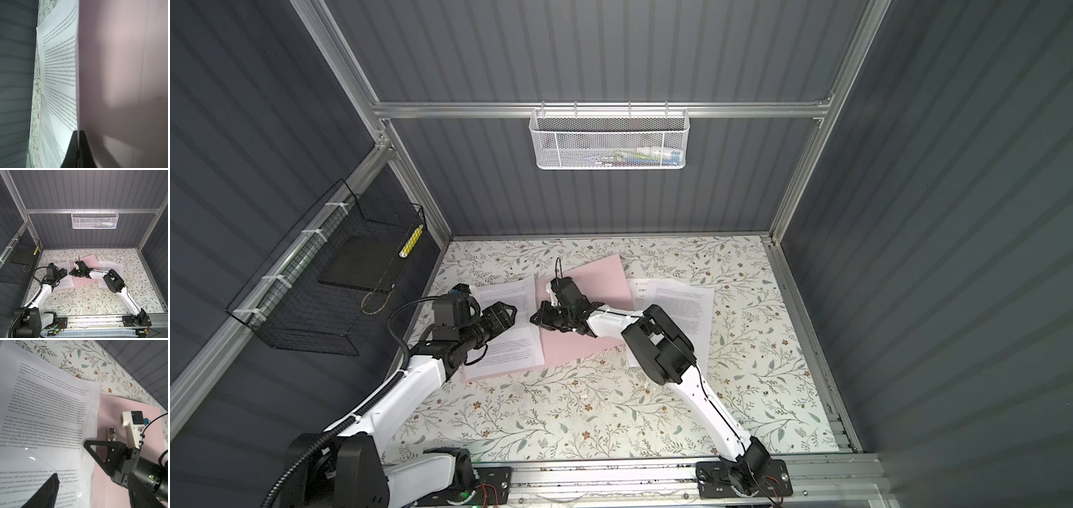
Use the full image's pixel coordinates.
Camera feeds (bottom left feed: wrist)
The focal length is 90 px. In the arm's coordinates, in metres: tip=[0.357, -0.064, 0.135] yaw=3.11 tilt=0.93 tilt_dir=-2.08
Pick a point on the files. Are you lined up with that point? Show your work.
Files: at (45, 413)
Spot straight below the gripper: (60, 468)
Error right in the picture ≈ -0.043 m
Error up in the picture ≈ 0.103 m
Picture right, in the arm's axes = (cos(yaw), sin(yaw)) = (cos(3.11), sin(3.11)) = (-1.000, 0.032)
Picture up, in the arm's axes = (-sin(yaw), cos(yaw)) = (-0.032, -1.000)
Move = error right · picture right + error up · picture up = -0.043 · (-1.000, 0.032) + 0.103 · (-0.032, -1.000) = (0.040, -0.104) m
New position = tip + move = (0.357, -0.064) + (0.040, -0.104) = (0.397, -0.168) m
Distance to move = √(0.040² + (-0.104)²) = 0.111 m
Lined up (within 0.02 m)? 0.111 ≥ 0.02, so no
